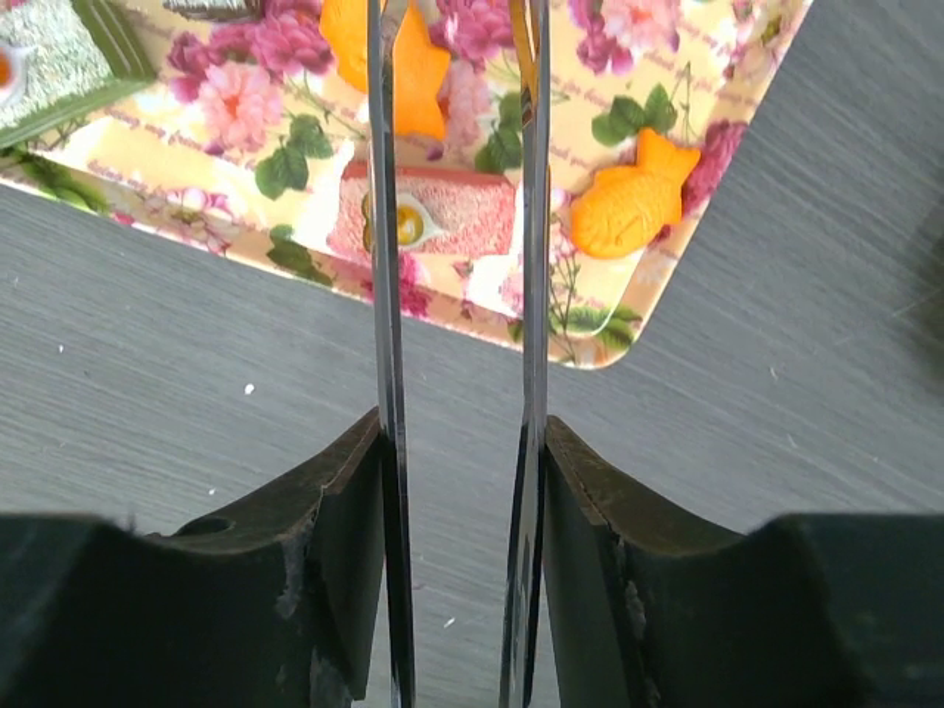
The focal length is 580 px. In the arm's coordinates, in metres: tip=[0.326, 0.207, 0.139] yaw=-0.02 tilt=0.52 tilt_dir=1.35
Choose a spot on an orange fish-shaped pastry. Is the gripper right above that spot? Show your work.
Orange fish-shaped pastry: at (630, 199)
Where the gripper would land: (438, 305)
Error right in the picture ~ 0.078 m
Error up in the picture ~ 0.046 m
Picture right, in the arm's axes = (cos(yaw), sin(yaw)) = (cos(-0.02), sin(-0.02)) = (1.000, -0.020)
Picture up, in the arm's axes = (-sin(yaw), cos(yaw)) = (0.020, 1.000)
Move = error right * picture right + error up * picture up = 0.078 * (1.000, -0.020) + 0.046 * (0.020, 1.000) = (0.079, 0.044) m
Target = tip + move = (0.326, 0.207) + (0.079, 0.044) = (0.405, 0.251) m
Length of the move = sqrt(0.079**2 + 0.044**2) = 0.090 m
Lined up (within 0.02 m)? 0.090 >= 0.02, so no
